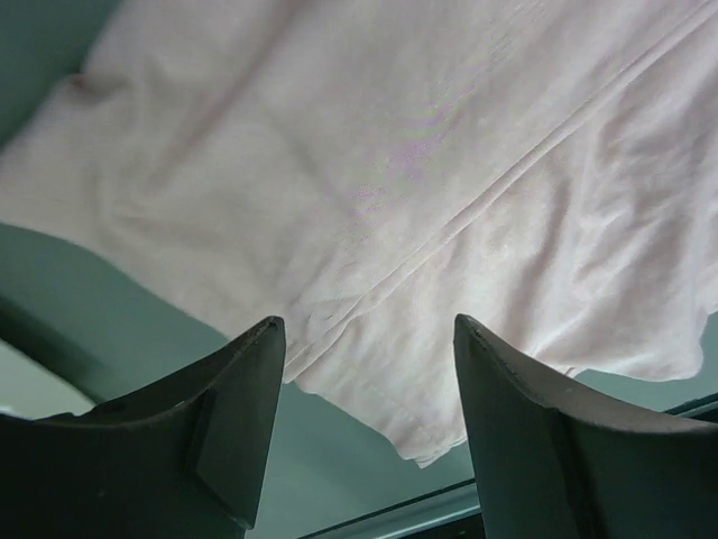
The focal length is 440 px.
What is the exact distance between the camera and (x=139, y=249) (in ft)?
0.700

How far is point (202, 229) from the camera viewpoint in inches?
7.99

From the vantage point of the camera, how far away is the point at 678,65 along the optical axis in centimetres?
16.0

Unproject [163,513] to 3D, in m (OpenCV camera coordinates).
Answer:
(-0.032, 0.038, 0.068)

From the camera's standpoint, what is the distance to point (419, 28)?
0.488 ft

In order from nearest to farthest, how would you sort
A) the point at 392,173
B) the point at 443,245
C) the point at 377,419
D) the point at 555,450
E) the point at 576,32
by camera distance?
the point at 555,450, the point at 576,32, the point at 392,173, the point at 443,245, the point at 377,419

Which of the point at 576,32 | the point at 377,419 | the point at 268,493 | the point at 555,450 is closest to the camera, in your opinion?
the point at 555,450

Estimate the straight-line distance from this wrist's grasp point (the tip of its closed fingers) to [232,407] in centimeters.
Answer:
6.3

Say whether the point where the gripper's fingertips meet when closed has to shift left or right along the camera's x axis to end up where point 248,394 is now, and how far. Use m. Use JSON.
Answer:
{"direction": "left", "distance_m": 0.029}

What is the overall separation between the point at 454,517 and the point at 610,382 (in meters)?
0.191

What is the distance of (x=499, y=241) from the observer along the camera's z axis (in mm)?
210

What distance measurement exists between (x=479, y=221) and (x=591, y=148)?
5.5 centimetres

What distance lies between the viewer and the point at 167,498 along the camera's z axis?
6.6 centimetres

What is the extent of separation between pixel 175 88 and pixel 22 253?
0.127m

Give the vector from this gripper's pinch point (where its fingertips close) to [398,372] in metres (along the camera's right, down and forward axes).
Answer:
(0.020, 0.042, 0.114)

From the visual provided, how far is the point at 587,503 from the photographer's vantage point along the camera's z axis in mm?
61

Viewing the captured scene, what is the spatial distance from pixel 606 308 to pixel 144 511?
23.6 centimetres

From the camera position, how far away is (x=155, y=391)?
3.33 inches

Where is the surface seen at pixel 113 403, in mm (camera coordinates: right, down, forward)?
(-45, 24, 78)

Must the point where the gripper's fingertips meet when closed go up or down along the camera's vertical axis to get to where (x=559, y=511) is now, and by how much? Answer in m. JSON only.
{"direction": "down", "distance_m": 0.019}

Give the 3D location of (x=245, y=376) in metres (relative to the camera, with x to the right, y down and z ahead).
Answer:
(-0.028, 0.025, 0.103)

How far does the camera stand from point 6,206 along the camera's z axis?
0.200 m

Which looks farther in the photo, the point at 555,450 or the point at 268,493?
the point at 268,493

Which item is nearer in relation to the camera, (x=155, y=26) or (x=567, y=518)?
(x=567, y=518)

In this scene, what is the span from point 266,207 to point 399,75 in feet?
0.262

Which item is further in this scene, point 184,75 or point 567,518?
point 184,75

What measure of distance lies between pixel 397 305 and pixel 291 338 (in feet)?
0.203
